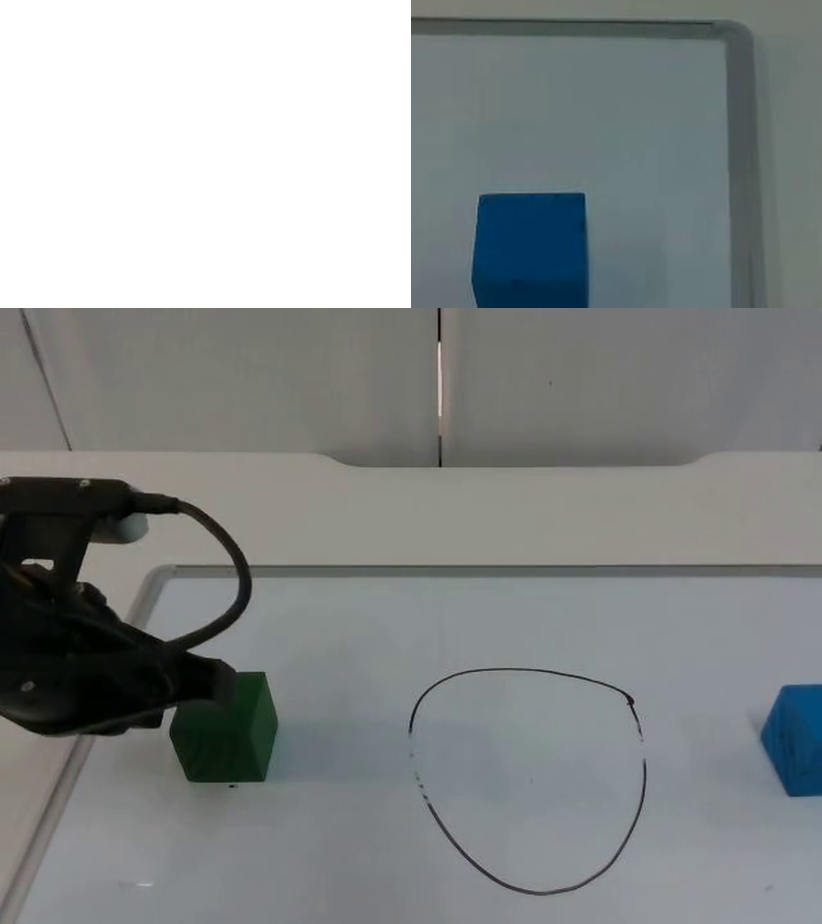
1. The blue cube @ (532, 263) — depth? [centimeters] Round it. Answer in JSON.
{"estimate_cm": 39}
2. Please determine how far apart the blue cube @ (532, 263) and the spot at pixel (535, 76) are. [centimeters] Round it. Answer in JSON.
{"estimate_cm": 18}
3. Estimate depth: the spot at pixel (800, 181). [centimeters] Round it. Answer in JSON.
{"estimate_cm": 48}
